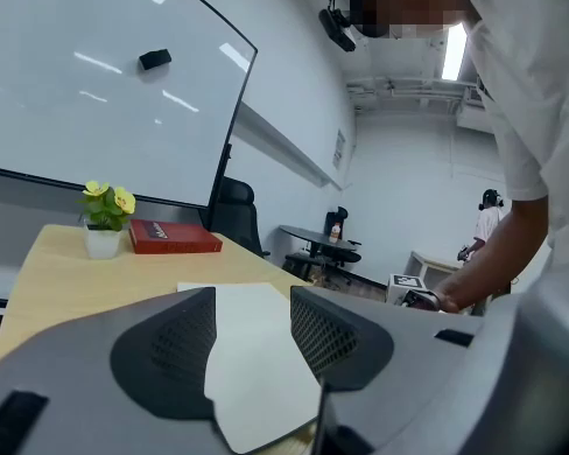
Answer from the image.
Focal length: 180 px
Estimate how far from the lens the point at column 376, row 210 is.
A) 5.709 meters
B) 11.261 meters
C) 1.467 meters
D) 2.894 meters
D) 2.894 meters
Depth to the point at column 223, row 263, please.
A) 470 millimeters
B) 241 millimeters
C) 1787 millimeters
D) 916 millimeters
A) 470 millimeters
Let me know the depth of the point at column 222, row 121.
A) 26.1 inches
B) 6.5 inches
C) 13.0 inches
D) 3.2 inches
A) 26.1 inches
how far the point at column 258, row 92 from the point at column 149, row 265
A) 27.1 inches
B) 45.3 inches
B) 45.3 inches
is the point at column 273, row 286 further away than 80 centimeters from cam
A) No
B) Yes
A) No
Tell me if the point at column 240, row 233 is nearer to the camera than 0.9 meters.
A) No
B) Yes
A) No
